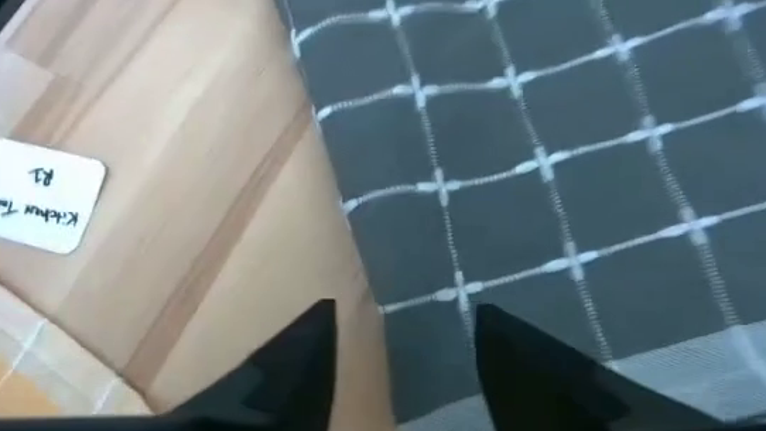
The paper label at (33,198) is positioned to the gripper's left.
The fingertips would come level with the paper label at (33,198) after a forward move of 5.9 cm.
